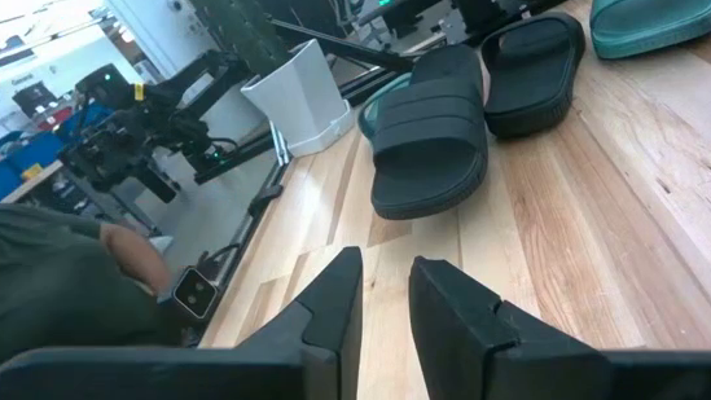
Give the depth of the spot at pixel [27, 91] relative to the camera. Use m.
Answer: 3.304
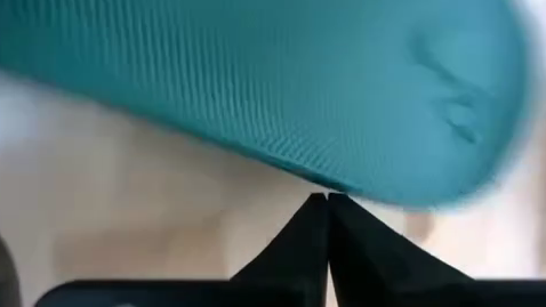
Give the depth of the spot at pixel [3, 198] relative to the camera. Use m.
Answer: 0.088
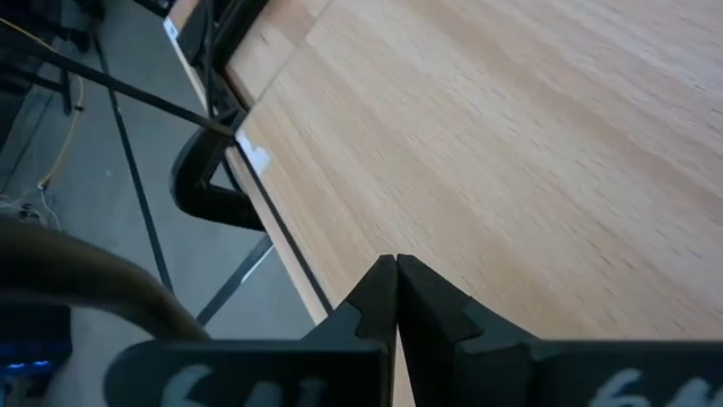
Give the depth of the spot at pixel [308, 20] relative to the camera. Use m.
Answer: 0.216
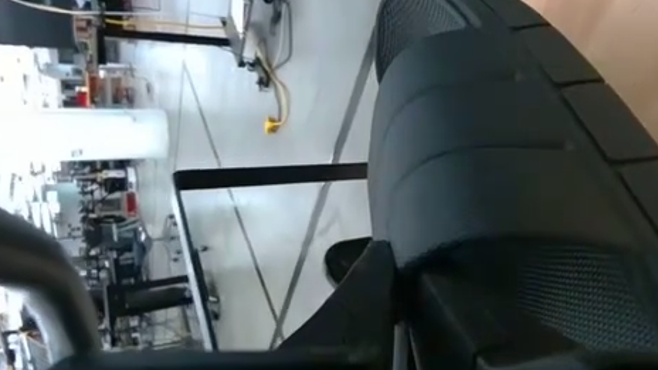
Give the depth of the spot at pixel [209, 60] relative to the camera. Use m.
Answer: 3.971
